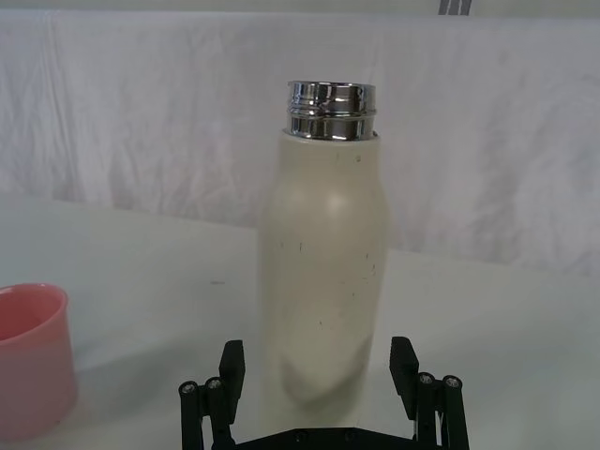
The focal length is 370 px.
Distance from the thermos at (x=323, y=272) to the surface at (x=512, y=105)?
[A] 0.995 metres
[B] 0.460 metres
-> B
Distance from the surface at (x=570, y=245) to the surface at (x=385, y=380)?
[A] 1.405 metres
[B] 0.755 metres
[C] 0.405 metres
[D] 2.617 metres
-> C
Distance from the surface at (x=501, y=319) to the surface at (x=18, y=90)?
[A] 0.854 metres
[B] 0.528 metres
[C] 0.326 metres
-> A
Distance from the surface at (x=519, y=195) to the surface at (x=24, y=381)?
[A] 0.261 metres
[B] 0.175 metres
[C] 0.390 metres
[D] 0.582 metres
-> D
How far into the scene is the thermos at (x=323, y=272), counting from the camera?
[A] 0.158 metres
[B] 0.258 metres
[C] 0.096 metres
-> A
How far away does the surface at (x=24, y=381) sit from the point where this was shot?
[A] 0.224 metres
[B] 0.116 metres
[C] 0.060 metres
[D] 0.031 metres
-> A
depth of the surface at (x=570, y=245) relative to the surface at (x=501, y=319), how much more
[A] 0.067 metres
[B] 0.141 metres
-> B
